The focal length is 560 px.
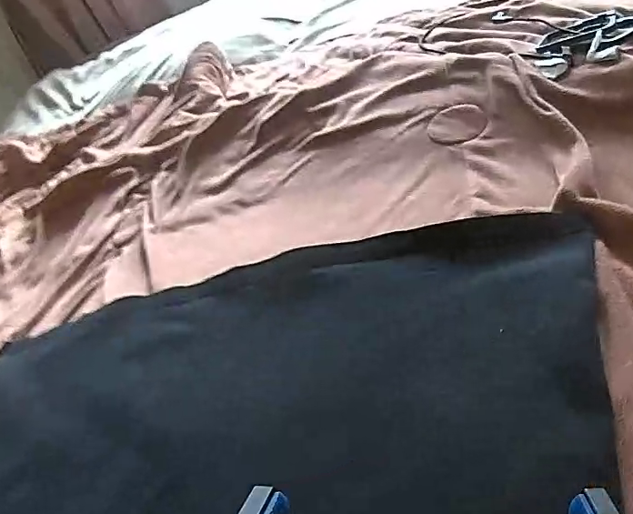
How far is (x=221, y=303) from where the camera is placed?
38.4cm

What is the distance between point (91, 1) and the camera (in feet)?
4.893

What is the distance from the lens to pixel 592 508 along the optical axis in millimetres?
93

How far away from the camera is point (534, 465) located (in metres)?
0.217

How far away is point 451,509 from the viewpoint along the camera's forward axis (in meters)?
0.219
